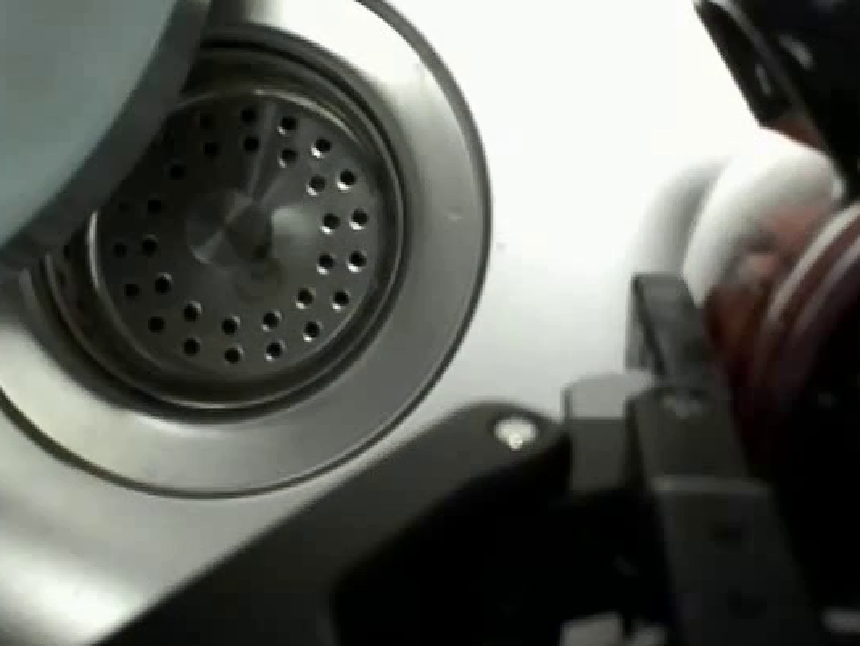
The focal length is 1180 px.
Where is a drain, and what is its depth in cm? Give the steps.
Location: (223, 279)
Endpoints: (139, 392), (354, 102)
Span in pixels = sqrt((354 - 139)**2 + (392 - 102)**2) = 361 px
Physical span ~ 8.0 cm
Distance from the camera = focal length * physical span / span in pixels = 1180 * 8.0 / 361 = 26.1 cm
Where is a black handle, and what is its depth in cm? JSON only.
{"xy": [802, 24], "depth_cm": 13.6}
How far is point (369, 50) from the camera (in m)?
0.27
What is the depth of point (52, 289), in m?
0.26
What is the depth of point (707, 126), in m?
0.26
